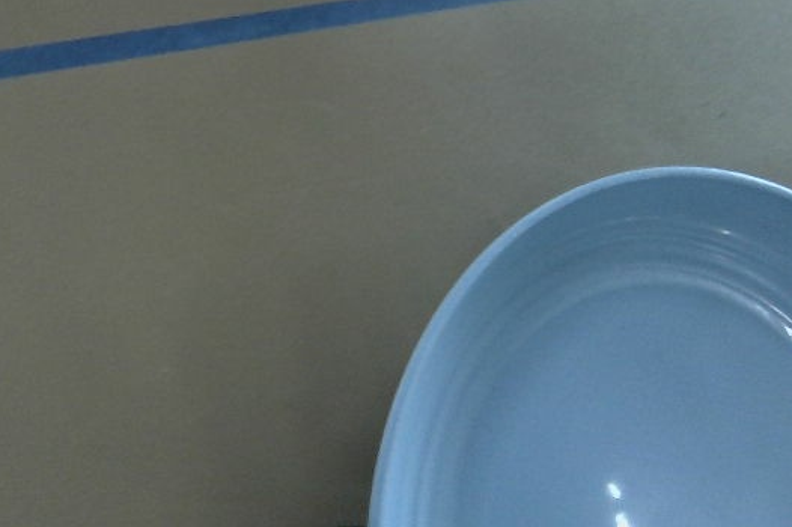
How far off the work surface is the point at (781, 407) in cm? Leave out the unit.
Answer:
1.8
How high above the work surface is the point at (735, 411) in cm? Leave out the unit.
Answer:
1.7
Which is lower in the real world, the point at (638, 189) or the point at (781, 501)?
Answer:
point at (781, 501)
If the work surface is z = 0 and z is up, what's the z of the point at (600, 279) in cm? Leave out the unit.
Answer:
2.5
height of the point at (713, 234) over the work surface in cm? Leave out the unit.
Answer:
3.3
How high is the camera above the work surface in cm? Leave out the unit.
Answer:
21.6
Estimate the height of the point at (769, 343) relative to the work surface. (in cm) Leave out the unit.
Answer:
2.0
